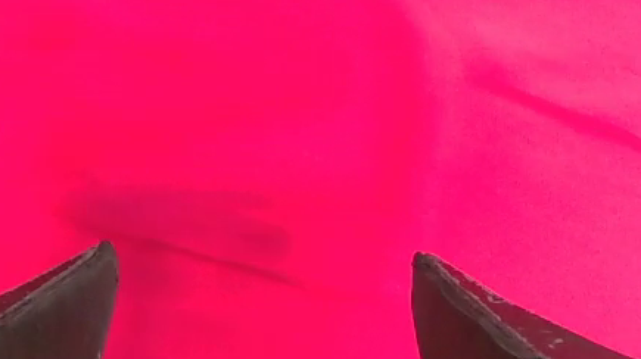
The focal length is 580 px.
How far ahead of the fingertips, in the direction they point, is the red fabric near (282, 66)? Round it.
Along the tool axis, the red fabric near (282, 66) sits beyond the tool tip by 0.10 m.
